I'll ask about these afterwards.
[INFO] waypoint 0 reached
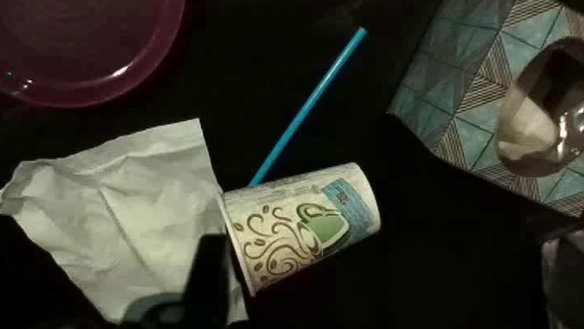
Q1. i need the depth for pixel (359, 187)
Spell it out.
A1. forty-six centimetres

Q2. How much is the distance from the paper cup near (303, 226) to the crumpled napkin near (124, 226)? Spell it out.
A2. sixteen centimetres

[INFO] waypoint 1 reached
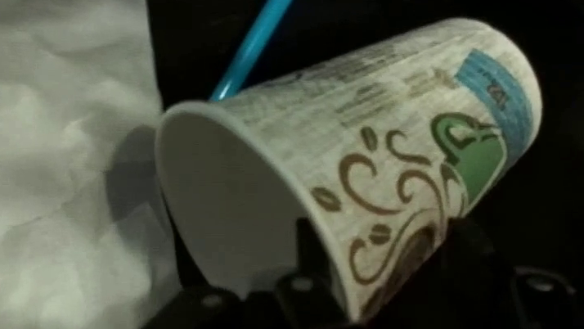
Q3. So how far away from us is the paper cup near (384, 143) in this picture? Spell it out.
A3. sixteen centimetres

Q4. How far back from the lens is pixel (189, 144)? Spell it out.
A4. seventeen centimetres

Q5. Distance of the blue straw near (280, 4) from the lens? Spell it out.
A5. twenty centimetres

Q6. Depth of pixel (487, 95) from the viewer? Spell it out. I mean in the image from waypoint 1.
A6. nineteen centimetres

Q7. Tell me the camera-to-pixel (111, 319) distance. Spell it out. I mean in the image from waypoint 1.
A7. nineteen centimetres

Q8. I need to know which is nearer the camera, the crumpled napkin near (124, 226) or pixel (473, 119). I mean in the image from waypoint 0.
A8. pixel (473, 119)

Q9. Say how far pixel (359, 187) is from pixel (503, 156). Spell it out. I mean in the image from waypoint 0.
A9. eleven centimetres

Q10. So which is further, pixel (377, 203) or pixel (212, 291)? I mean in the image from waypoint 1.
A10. pixel (377, 203)

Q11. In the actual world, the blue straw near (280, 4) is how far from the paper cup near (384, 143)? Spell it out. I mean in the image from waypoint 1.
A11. seven centimetres

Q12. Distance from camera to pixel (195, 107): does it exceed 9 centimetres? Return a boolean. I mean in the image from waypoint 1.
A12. true

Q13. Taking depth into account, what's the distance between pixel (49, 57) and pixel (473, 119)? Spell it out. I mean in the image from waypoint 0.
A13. thirty-one centimetres

